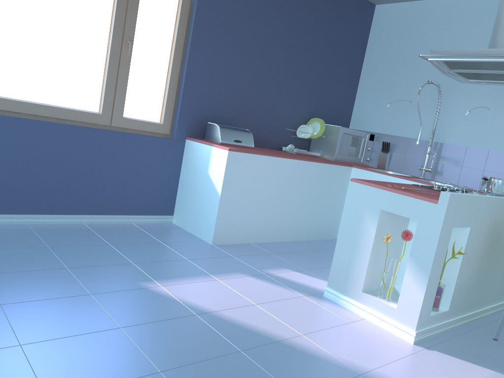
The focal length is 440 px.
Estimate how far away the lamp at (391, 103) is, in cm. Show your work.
Edge pixels: (386, 105), (412, 100)
True size ≈ 25.8 cm
Size in pixels = √((412 - 386)² + (105 - 100)²) = 26 px
Distance = focal length × true size / size in pixels = 440 × 25.8 / 26 = 436.6 cm
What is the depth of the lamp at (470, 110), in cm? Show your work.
Edge pixels: (465, 113), (490, 107)
True size ≈ 22.0 cm
Size in pixels = √((490 - 465)² + (113 - 107)²) = 26 px
Distance = focal length × true size / size in pixels = 440 × 22.0 / 26 = 372.3 cm
